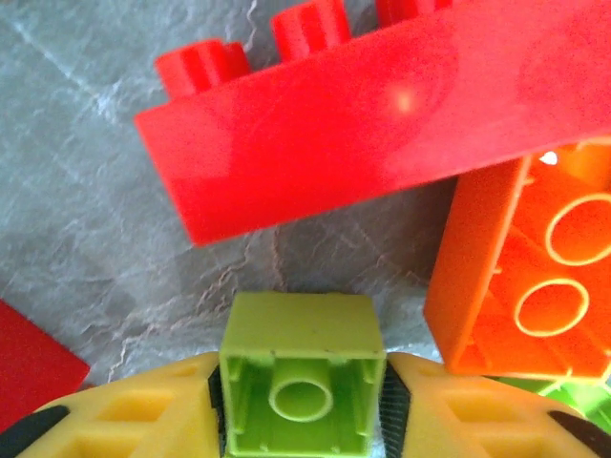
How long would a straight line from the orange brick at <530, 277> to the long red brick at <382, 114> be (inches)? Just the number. 1.7
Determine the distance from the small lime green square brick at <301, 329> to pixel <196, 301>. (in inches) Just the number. 1.3
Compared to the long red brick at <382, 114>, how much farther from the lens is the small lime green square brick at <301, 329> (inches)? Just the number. 1.3
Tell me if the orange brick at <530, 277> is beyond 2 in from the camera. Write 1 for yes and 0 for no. 1
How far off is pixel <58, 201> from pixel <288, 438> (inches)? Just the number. 2.9
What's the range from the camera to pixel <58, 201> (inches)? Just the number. 3.3
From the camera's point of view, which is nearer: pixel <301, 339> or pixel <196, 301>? pixel <301, 339>
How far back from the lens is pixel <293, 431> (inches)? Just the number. 3.3
